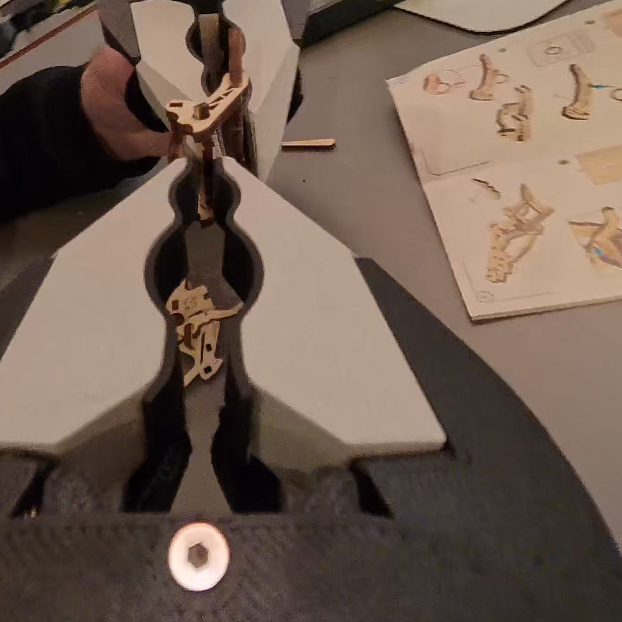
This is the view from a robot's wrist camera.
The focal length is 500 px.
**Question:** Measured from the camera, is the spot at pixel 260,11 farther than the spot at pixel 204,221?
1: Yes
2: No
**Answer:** 1

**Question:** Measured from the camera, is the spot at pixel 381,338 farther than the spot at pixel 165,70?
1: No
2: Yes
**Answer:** 1

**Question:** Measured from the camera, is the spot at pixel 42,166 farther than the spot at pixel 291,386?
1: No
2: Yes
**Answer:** 2

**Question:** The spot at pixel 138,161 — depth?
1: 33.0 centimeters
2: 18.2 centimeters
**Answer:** 1

